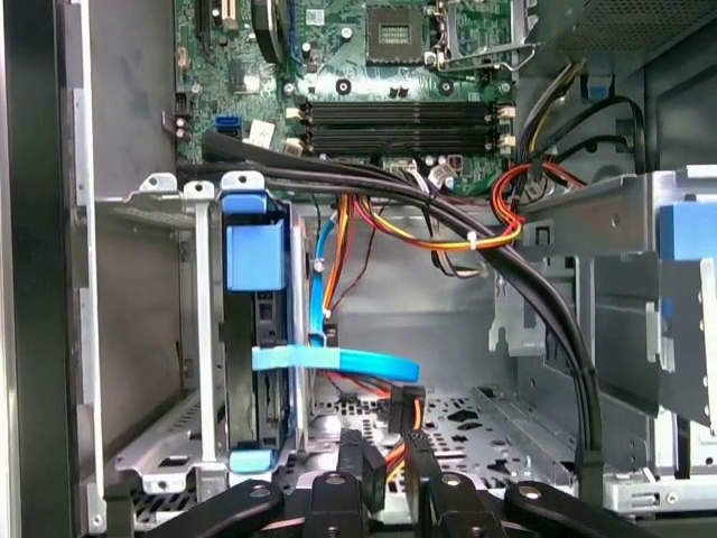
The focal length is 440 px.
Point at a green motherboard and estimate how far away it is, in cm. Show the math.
Location: (352, 50)
Endpoints: (176, 81), (510, 81)
Span in pixels = 510 - 176 = 334 px
True span ≈ 24.2 cm
Distance = focal length · true span / span in pixels = 440 · 24.2 / 334 = 31.9 cm
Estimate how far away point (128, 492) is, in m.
0.17
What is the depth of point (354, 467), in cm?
12.7
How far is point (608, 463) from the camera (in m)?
0.21
